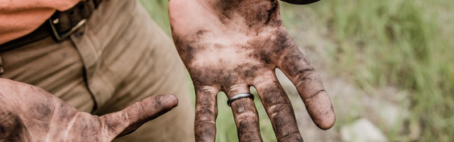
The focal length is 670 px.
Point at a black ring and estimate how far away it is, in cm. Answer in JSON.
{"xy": [239, 97], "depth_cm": 60.5}
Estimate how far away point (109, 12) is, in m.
0.691
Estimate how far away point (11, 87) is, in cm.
54.5
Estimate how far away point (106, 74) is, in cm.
69.5
